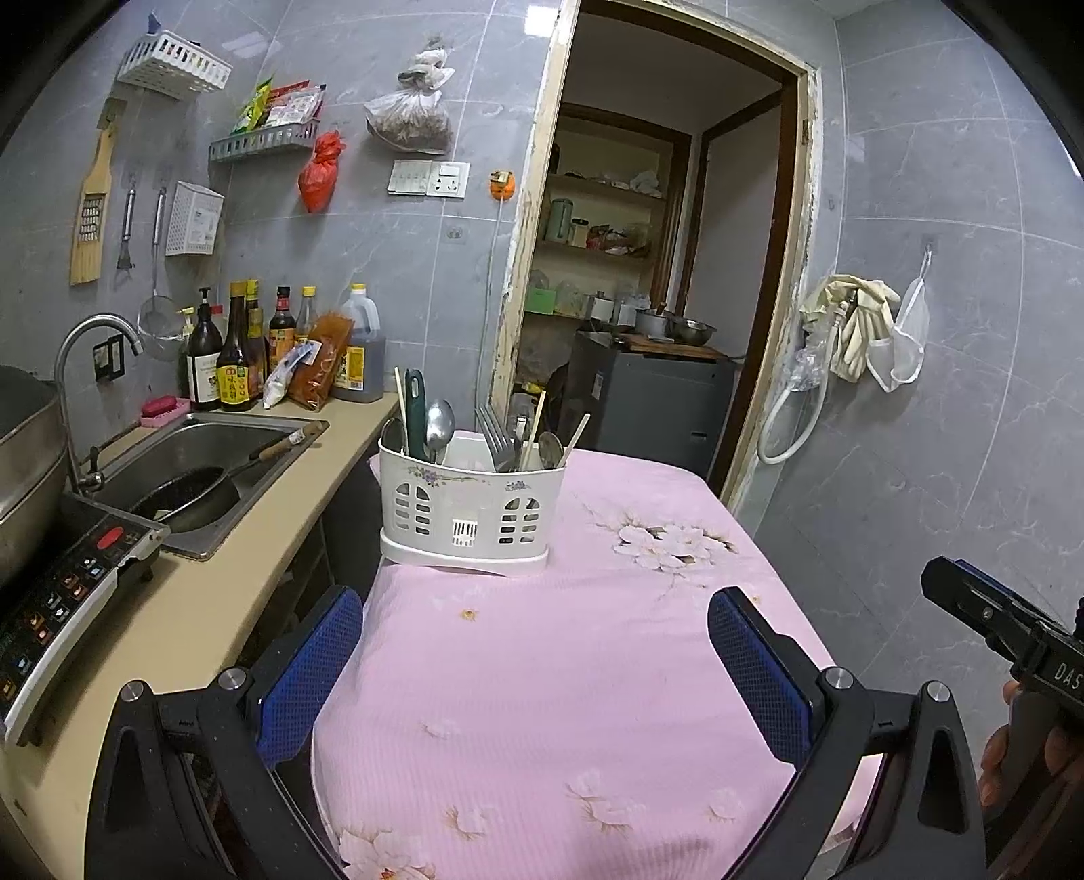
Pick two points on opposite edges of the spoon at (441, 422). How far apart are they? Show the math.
Physical size ~ 5.8 cm
Endpoints: (441, 400), (441, 453)
Size in the image = 453 - 400 = 53 px
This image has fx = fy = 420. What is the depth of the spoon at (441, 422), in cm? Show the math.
Depth = focal length * physical size / size in the image = 420 * 5.8 / 53 = 46.0 cm
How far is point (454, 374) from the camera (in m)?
0.93
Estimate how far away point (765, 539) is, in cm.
113.0
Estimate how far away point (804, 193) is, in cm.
75.8
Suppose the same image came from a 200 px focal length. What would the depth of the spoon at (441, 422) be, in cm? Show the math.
Depth = focal length * physical size / size in the image = 200 * 5.8 / 53 = 21.9 cm
